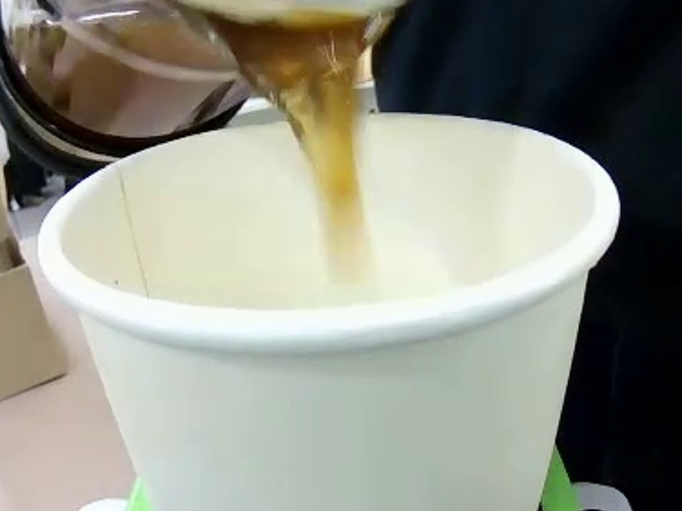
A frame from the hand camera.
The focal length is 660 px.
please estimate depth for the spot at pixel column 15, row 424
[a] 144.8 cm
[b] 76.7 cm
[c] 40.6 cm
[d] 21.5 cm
c
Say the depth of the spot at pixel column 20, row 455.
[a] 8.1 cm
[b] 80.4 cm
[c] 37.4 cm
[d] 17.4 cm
c
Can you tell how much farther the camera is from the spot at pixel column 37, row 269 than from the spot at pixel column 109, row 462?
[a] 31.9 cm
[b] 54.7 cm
a
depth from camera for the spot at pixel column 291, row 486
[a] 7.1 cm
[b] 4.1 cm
a
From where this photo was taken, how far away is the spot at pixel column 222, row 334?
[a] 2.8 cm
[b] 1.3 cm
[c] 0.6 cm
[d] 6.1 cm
d
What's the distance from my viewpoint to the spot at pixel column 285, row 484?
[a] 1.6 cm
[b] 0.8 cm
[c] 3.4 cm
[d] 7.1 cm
d
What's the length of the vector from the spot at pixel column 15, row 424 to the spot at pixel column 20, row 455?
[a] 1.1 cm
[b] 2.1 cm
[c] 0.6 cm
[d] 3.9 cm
d
